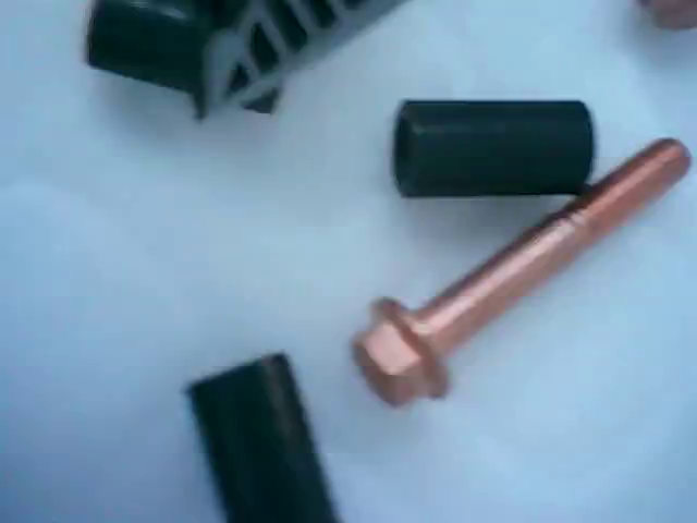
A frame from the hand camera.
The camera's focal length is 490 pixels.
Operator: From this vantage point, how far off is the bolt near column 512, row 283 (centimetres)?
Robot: ~18.5 cm
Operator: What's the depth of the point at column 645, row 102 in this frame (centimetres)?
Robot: ~20.4 cm
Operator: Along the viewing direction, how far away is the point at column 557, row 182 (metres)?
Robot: ~0.176 m
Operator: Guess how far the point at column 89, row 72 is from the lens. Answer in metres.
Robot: ~0.195 m
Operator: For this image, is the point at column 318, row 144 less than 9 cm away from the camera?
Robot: No
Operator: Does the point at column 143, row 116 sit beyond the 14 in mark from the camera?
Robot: No
